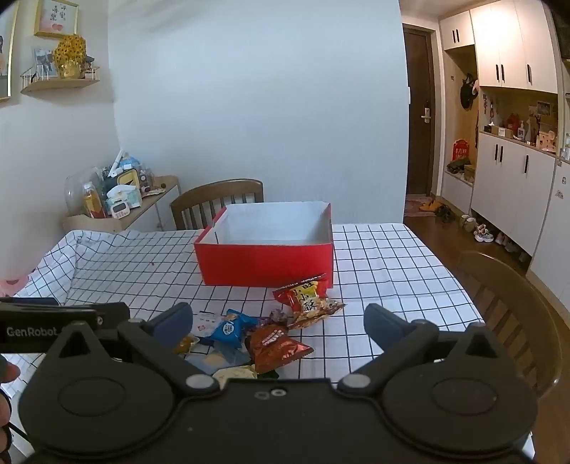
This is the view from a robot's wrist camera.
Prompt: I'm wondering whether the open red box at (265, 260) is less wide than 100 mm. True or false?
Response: False

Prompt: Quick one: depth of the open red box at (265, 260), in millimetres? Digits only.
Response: 513

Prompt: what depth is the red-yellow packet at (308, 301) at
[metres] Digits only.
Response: 0.426

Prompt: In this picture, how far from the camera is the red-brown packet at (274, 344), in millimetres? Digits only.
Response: 355

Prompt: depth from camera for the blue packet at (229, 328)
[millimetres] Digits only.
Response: 404

